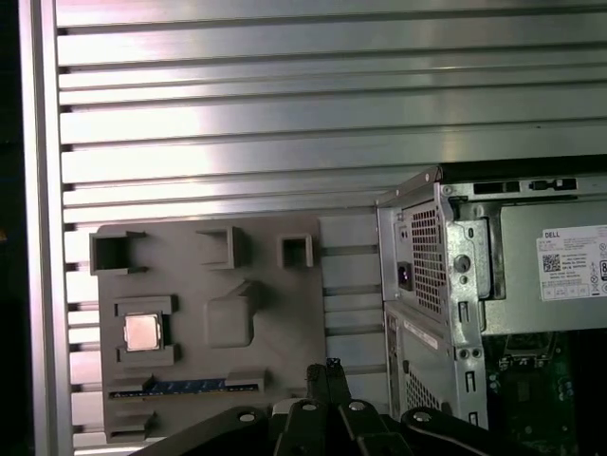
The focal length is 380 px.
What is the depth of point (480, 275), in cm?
20.8
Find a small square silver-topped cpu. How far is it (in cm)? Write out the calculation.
Position in the image: (142, 327)
Endpoints: (143, 313), (143, 350)
Apparent size = 350 - 313 = 37 px
Actual size ~ 3.4 cm
Depth = focal length * actual size / apparent size = 380 * 3.4 / 37 = 34.9 cm
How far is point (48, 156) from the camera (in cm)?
37.5
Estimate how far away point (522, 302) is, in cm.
22.0
